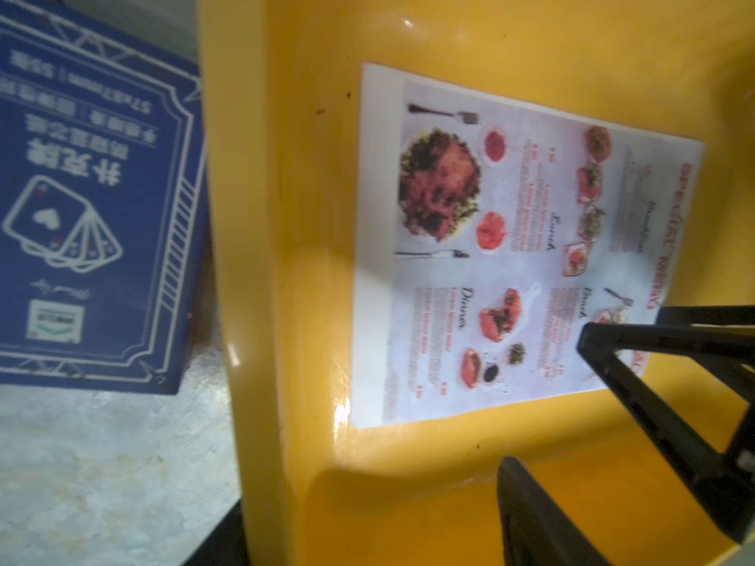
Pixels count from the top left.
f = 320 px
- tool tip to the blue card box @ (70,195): 111 mm
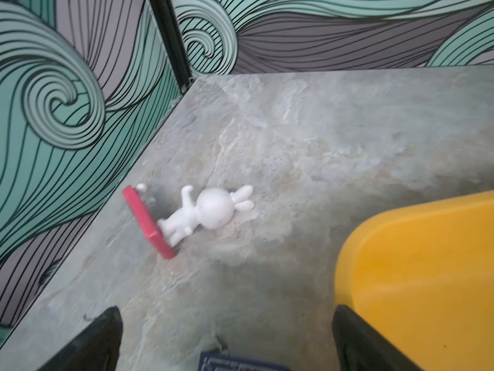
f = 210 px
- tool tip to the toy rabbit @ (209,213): 111 mm
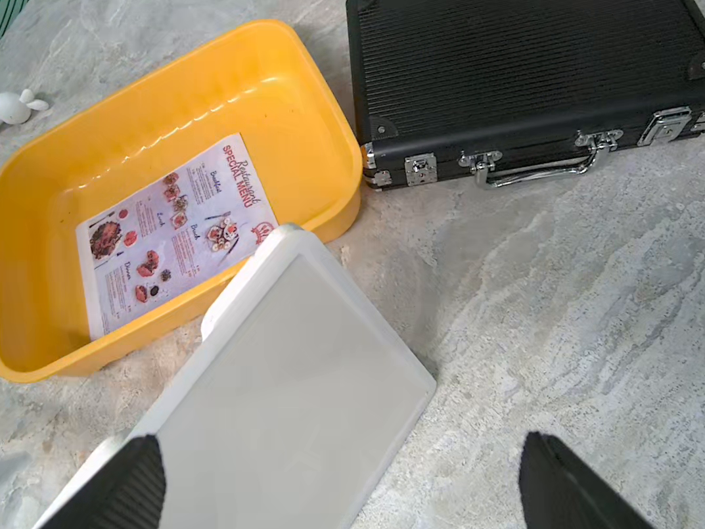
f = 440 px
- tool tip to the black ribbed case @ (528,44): 390 mm
